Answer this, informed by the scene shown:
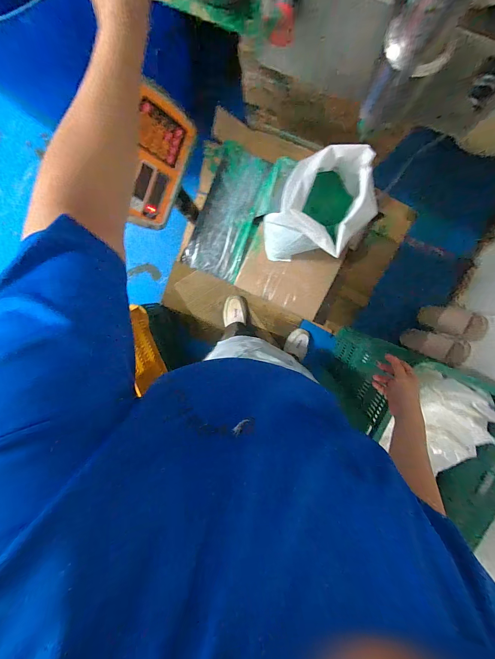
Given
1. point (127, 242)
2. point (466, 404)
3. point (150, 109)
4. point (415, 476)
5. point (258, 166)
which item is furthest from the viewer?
point (127, 242)

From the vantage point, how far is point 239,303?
117.5 cm

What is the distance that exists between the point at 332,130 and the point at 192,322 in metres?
0.84

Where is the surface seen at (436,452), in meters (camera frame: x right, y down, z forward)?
(0.573, 0.374, 0.834)

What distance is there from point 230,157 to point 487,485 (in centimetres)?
107.8

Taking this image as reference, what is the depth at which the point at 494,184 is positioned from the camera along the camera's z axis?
105.0cm

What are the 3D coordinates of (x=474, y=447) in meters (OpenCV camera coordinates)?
(0.631, 0.328, 0.766)

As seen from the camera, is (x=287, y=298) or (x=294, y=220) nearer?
(x=294, y=220)

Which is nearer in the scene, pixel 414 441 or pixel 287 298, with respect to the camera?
pixel 414 441

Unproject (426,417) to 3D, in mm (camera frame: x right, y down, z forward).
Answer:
(553, 271, 851)

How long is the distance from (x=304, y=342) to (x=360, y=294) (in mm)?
345

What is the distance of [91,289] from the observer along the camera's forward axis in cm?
19.9

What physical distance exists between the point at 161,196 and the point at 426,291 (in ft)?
3.43

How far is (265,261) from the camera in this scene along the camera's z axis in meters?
0.69

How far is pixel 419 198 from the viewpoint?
1113 millimetres

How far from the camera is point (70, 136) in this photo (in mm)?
226

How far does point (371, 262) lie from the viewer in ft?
3.87

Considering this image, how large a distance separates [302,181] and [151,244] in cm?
89.1

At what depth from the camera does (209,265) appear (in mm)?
700

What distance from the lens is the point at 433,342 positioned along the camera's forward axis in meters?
1.08

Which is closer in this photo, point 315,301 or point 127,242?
point 315,301

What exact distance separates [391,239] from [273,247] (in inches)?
28.74

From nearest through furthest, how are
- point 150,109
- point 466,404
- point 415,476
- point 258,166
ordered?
point 415,476 < point 150,109 < point 258,166 < point 466,404
